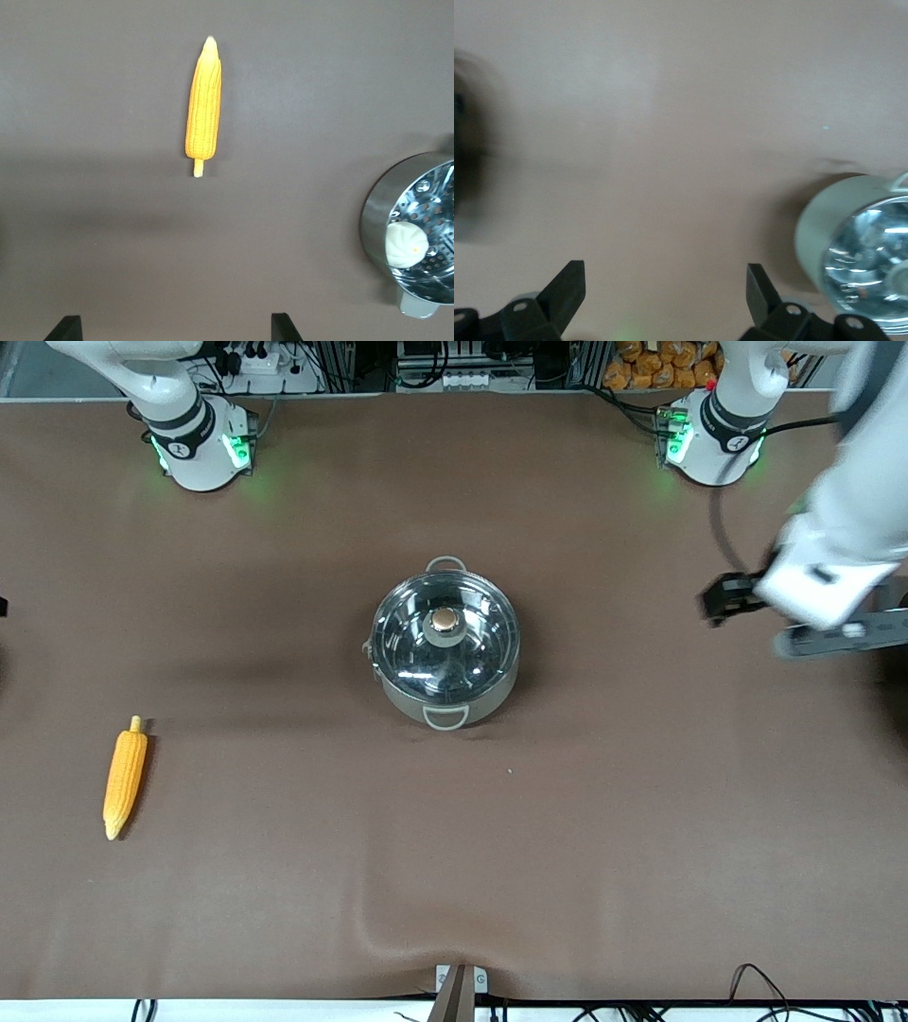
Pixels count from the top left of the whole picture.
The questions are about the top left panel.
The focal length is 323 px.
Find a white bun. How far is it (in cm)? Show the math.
Position in the image: (405, 245)
Edges: (407, 222), (407, 268)
Size in the image = 268 − 222 = 46 px
Real size ≈ 7.6 cm
Distance = focal length × real size / size in the image = 323 × 7.6 / 46 = 53.4 cm
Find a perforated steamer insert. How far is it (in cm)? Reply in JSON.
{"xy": [446, 237], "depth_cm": 56.0}
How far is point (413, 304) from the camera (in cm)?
53.0
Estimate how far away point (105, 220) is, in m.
0.56
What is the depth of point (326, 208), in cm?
55.2
